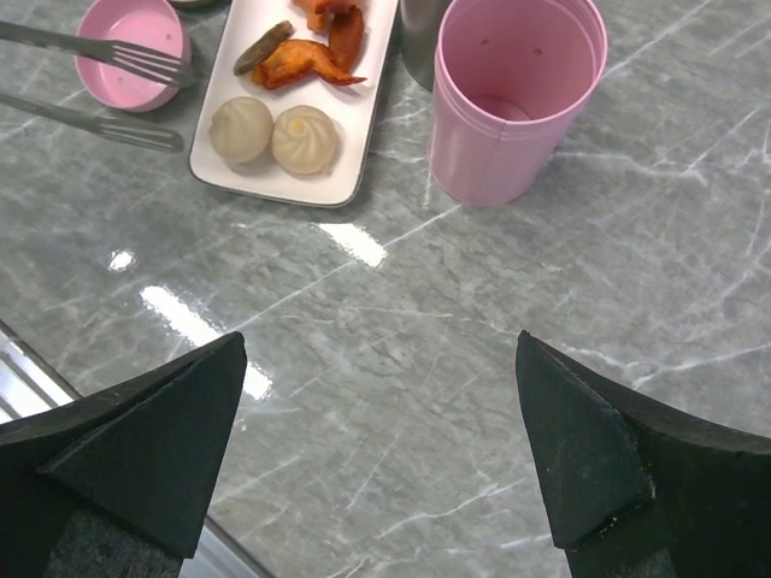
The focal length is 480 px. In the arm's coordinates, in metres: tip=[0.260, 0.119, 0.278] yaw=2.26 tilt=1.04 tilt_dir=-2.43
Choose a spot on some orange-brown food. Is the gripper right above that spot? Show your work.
Orange-brown food: pixel (346, 33)
Spot straight below the gripper: (406, 357)
Offset right in the picture ≈ -0.053 m
Offset up in the picture ≈ 0.297 m
Picture right, in the arm's axes = (cos(yaw), sin(yaw)) = (cos(2.26), sin(2.26)) = (-0.636, 0.772)
Picture up, in the arm's axes = (-sin(yaw), cos(yaw)) = (-0.772, -0.636)
Move = offset right × picture right + offset up × picture up = -0.053 × (-0.636, 0.772) + 0.297 × (-0.772, -0.636) = (-0.196, -0.230) m
Target = tip + move = (0.260, 0.119) + (-0.196, -0.230) = (0.064, -0.111) m
Distance to move = √((-0.196)² + (-0.230)²) = 0.302 m
Lined up (within 0.02 m)? 0.302 ≥ 0.02, so no
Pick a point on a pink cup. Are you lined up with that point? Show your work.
Pink cup: pixel (518, 63)
Spot straight below the gripper: (406, 357)
Offset right in the picture ≈ 0.094 m
Offset up in the picture ≈ 0.236 m
Picture right, in the arm's axes = (cos(yaw), sin(yaw)) = (cos(2.26), sin(2.26)) = (-0.636, 0.772)
Picture up, in the arm's axes = (-sin(yaw), cos(yaw)) = (-0.772, -0.636)
Move = offset right × picture right + offset up × picture up = 0.094 × (-0.636, 0.772) + 0.236 × (-0.772, -0.636) = (-0.242, -0.078) m
Target = tip + move = (0.260, 0.119) + (-0.242, -0.078) = (0.018, 0.041) m
Distance to move = √((-0.242)² + (-0.078)²) = 0.254 m
Lined up (within 0.02 m)? 0.254 ≥ 0.02, so no
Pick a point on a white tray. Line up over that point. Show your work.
White tray: pixel (349, 105)
Spot straight below the gripper: (406, 357)
Offset right in the picture ≈ -0.051 m
Offset up in the picture ≈ 0.231 m
Picture right, in the arm's axes = (cos(yaw), sin(yaw)) = (cos(2.26), sin(2.26)) = (-0.636, 0.772)
Picture up, in the arm's axes = (-sin(yaw), cos(yaw)) = (-0.772, -0.636)
Move = offset right × picture right + offset up × picture up = -0.051 × (-0.636, 0.772) + 0.231 × (-0.772, -0.636) = (-0.146, -0.186) m
Target = tip + move = (0.260, 0.119) + (-0.146, -0.186) = (0.114, -0.067) m
Distance to move = √((-0.146)² + (-0.186)²) = 0.236 m
Lined up before the move (within 0.02 m)? 0.236 ≥ 0.02, so no
